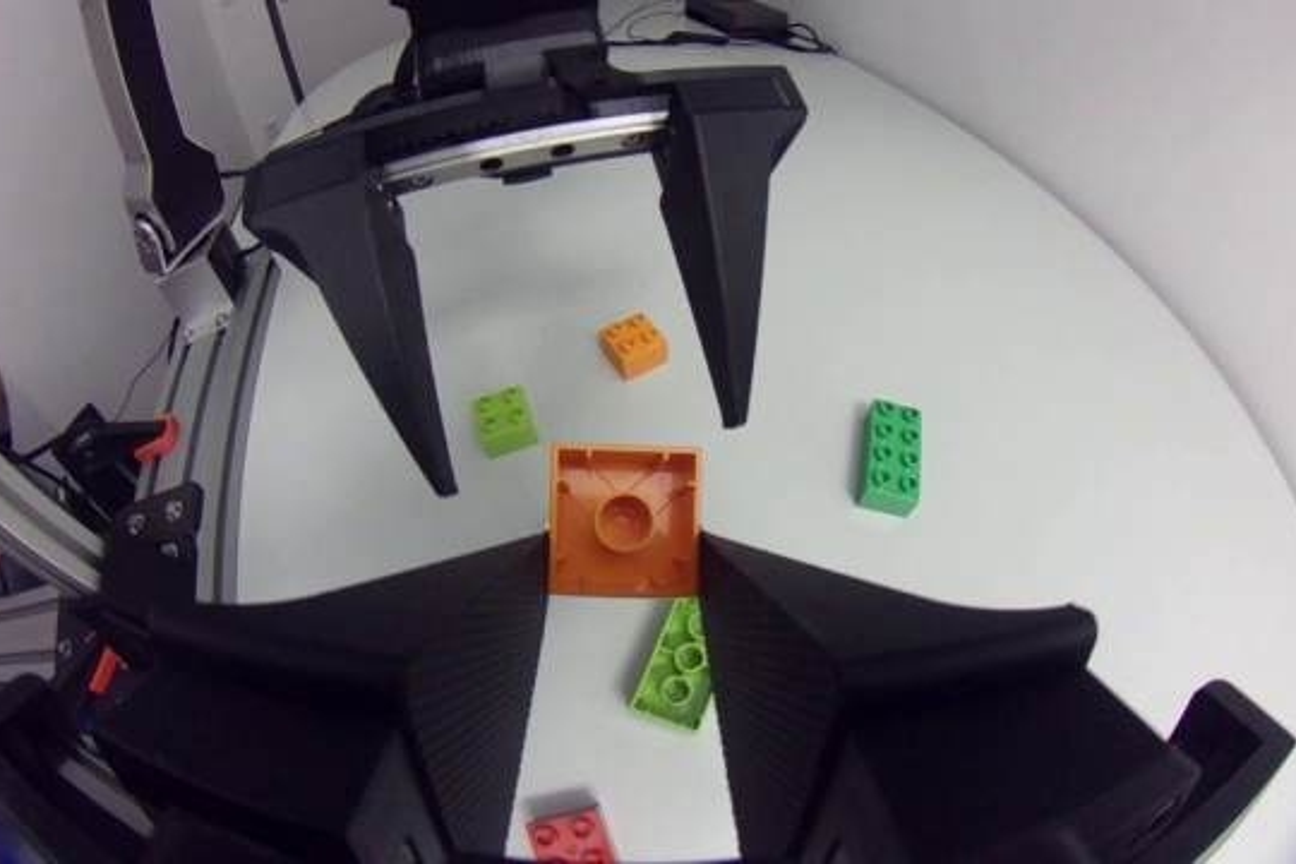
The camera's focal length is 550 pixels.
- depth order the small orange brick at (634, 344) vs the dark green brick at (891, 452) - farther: the small orange brick
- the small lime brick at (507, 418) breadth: 3 cm
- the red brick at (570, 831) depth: 17 cm
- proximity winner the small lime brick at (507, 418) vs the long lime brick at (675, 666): the long lime brick
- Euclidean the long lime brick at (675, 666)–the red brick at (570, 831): 9 cm
